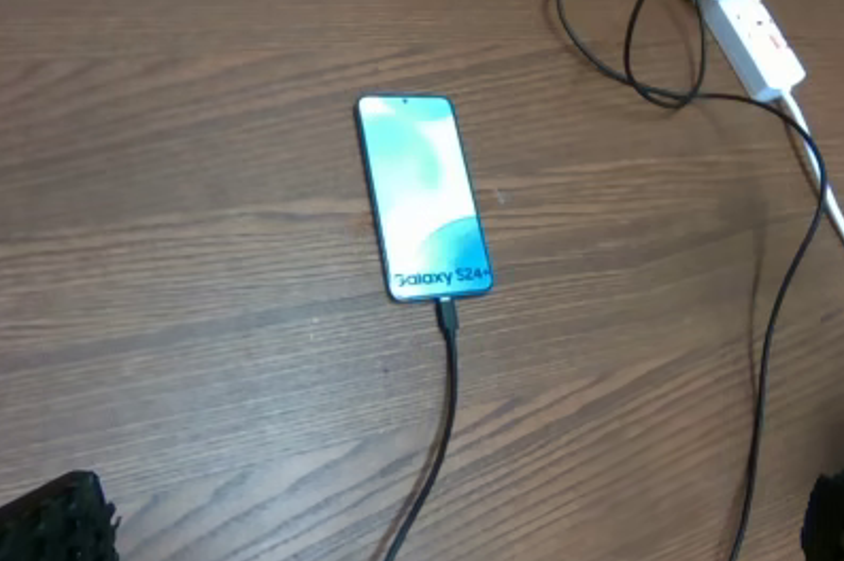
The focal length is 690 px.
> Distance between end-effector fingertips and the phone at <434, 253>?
383 millimetres away.
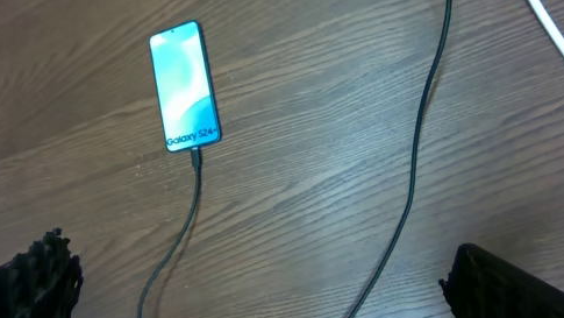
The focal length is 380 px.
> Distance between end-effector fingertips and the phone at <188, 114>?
391 millimetres away.
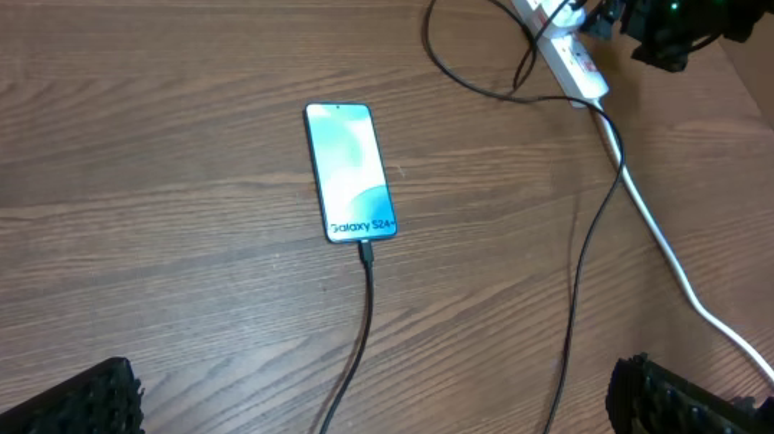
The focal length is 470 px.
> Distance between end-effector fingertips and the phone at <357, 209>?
384 millimetres away.
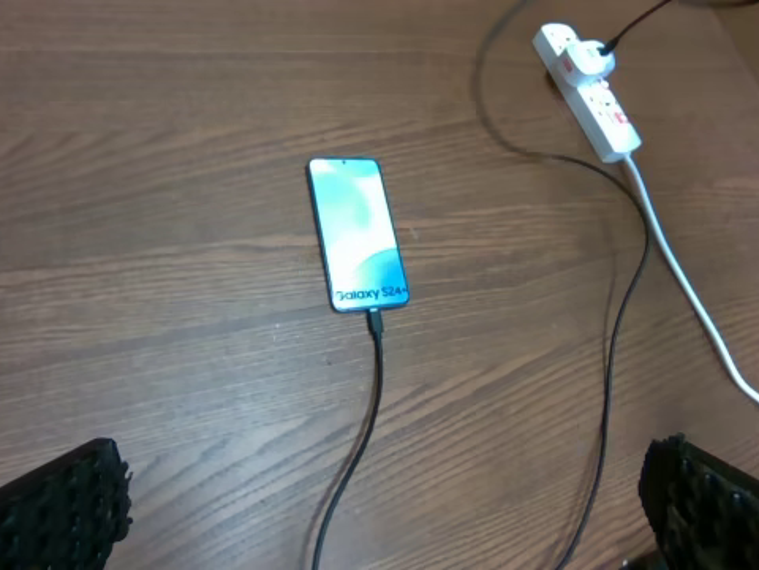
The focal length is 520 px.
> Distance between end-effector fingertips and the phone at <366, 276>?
383 millimetres away.
